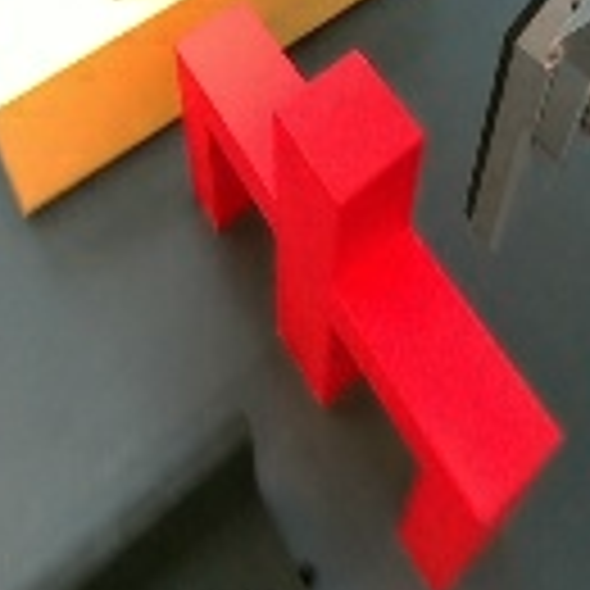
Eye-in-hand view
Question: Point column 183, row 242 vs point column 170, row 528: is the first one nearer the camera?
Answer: no

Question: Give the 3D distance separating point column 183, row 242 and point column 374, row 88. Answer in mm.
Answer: 123

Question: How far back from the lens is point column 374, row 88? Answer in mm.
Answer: 196

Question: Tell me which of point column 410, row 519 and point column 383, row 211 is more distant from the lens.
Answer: point column 410, row 519

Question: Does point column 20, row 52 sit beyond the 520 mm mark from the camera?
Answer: no

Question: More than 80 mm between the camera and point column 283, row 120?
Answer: yes

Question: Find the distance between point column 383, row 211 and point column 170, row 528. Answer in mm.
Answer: 95

